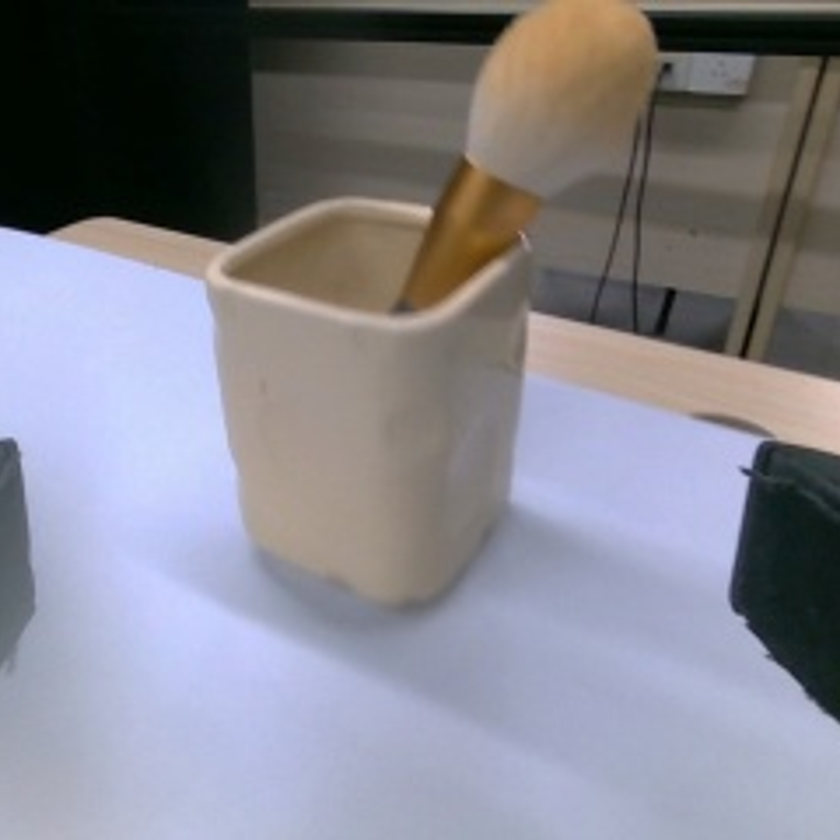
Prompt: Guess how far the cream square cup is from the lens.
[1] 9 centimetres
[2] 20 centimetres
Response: [2] 20 centimetres

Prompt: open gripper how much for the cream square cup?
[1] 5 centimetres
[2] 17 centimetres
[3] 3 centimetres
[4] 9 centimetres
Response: [4] 9 centimetres

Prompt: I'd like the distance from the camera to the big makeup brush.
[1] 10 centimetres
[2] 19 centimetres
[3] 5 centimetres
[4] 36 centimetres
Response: [2] 19 centimetres

